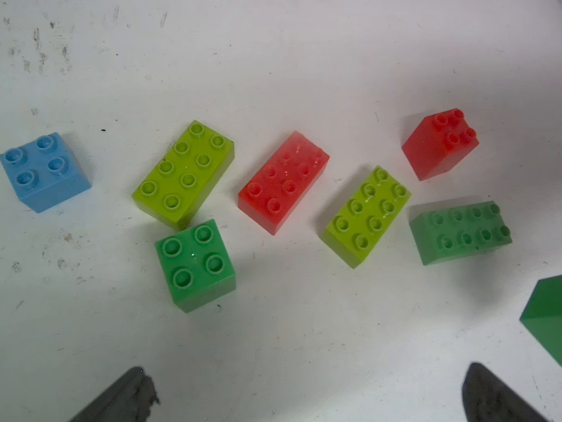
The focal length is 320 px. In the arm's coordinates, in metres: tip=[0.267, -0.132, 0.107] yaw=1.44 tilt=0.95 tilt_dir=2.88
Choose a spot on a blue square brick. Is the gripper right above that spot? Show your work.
Blue square brick: pixel (45, 172)
Where the gripper would land: (278, 377)
Gap right in the image ≈ -0.140 m
Gap up in the image ≈ 0.099 m
Image right, in the arm's axes = (cos(yaw), sin(yaw)) = (cos(1.44), sin(1.44)) = (0.130, 0.991)
Image up, in the arm's axes = (-sin(yaw), cos(yaw)) = (-0.991, 0.130)
Move = gap right × image right + gap up × image up = -0.140 × (0.130, 0.991) + 0.099 × (-0.991, 0.130) = (-0.116, -0.126) m
New position = tip + move = (0.267, -0.132) + (-0.116, -0.126) = (0.151, -0.258) m
Length of the move = √((-0.116)² + (-0.126)²) = 0.171 m
Lined up (within 0.02 m)? 0.171 ≥ 0.02, so no
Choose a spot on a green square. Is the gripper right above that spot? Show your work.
Green square: pixel (194, 264)
Where the gripper would land: (278, 377)
Gap right in the image ≈ -0.048 m
Gap up in the image ≈ 0.048 m
Image right, in the arm's axes = (cos(yaw), sin(yaw)) = (cos(1.44), sin(1.44)) = (0.130, 0.991)
Image up, in the arm's axes = (-sin(yaw), cos(yaw)) = (-0.991, 0.130)
Move = gap right × image right + gap up × image up = -0.048 × (0.130, 0.991) + 0.048 × (-0.991, 0.130) = (-0.054, -0.041) m
New position = tip + move = (0.267, -0.132) + (-0.054, -0.041) = (0.213, -0.173) m
Length of the move = √((-0.054)² + (-0.041)²) = 0.068 m
Lined up (within 0.02 m)? 0.068 ≥ 0.02, so no
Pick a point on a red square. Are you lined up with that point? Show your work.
Red square: pixel (440, 145)
Where the gripper would land: (278, 377)
Gap right in the image ≈ 0.108 m
Gap up in the image ≈ 0.138 m
Image right, in the arm's axes = (cos(yaw), sin(yaw)) = (cos(1.44), sin(1.44)) = (0.130, 0.991)
Image up, in the arm's axes = (-sin(yaw), cos(yaw)) = (-0.991, 0.130)
Move = gap right × image right + gap up × image up = 0.108 × (0.130, 0.991) + 0.138 × (-0.991, 0.130) = (-0.123, 0.125) m
New position = tip + move = (0.267, -0.132) + (-0.123, 0.125) = (0.144, -0.007) m
Length of the move = √((-0.123)² + 0.125²) = 0.175 m
Lined up (within 0.02 m)? 0.175 ≥ 0.02, so no
